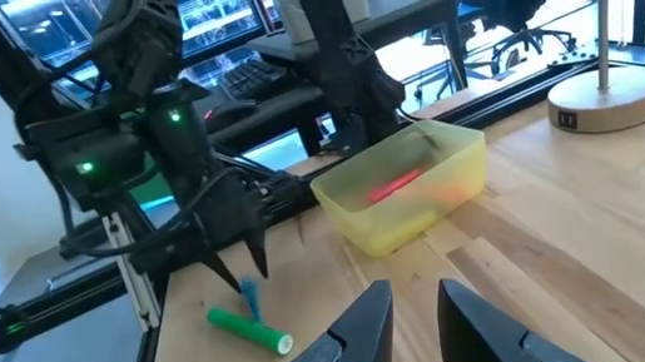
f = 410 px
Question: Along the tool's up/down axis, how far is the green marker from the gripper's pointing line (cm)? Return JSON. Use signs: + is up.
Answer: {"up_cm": -17.2}

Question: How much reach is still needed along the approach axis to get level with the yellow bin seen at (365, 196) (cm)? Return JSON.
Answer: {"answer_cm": 42.3}

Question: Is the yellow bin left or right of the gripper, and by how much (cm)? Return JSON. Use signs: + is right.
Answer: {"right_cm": -3.2}

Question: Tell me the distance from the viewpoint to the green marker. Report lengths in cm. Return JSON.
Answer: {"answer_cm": 36.9}

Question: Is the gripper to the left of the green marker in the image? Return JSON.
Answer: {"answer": false}

